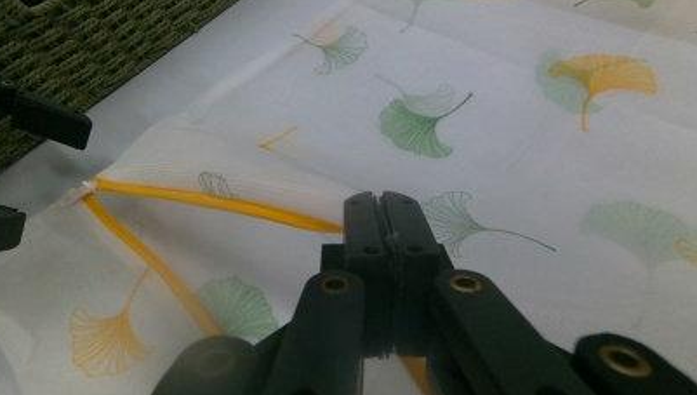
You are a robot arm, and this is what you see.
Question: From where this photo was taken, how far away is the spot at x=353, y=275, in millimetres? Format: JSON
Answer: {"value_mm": 74}

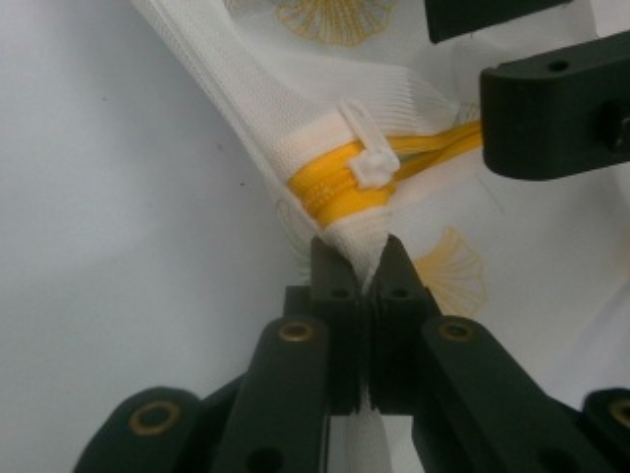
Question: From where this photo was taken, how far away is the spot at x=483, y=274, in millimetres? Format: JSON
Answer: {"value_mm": 168}

